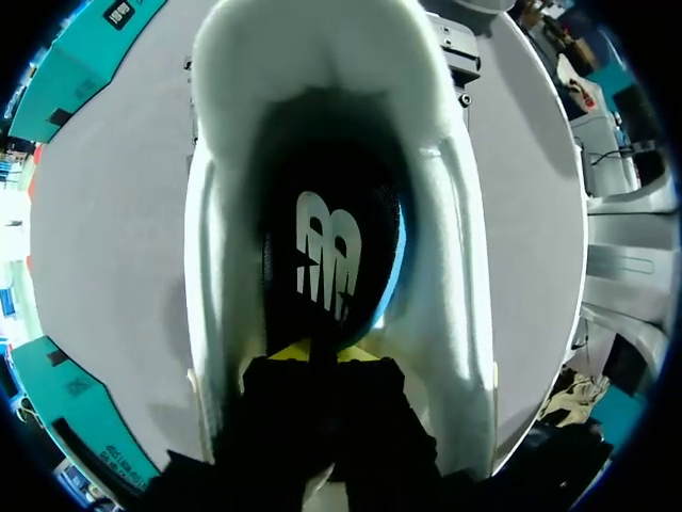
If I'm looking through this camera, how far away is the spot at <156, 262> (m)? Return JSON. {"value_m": 0.133}
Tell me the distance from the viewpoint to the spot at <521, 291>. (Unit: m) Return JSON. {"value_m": 0.143}
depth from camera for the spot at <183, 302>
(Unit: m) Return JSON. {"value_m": 0.135}
